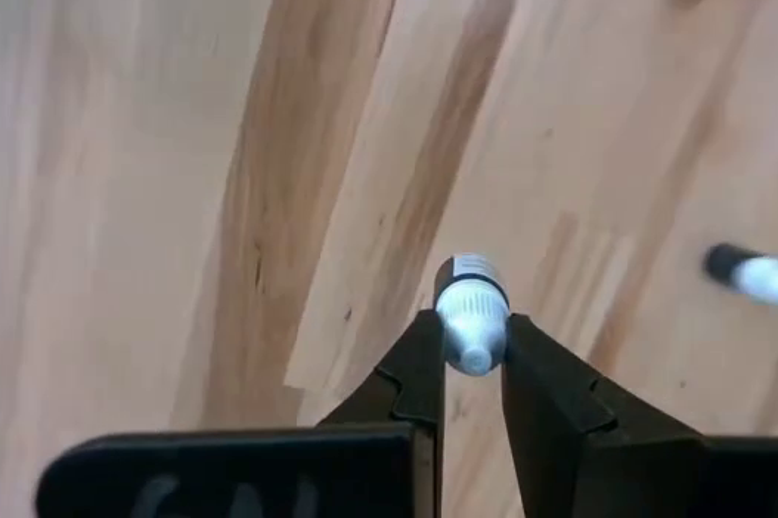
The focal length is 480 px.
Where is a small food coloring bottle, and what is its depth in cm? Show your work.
Location: (471, 300)
Opposite edges: (442, 321), (509, 307)
Span in pixels = √((509 - 442)² + (321 - 307)²) = 68 px
True span ≈ 1.6 cm
Distance = focal length × true span / span in pixels = 480 × 1.6 / 68 = 11.3 cm
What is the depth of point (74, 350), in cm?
20.5
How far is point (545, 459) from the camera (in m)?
0.074
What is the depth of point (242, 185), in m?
0.195
